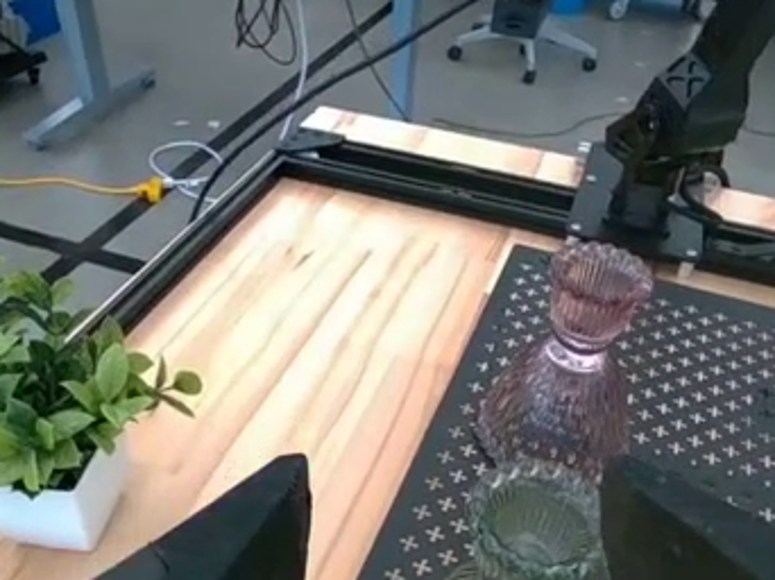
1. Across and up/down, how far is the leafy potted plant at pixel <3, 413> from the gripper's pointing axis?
Left: 7.7 inches, down: 3.3 inches.
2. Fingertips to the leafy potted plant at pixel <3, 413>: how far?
11.9 inches.
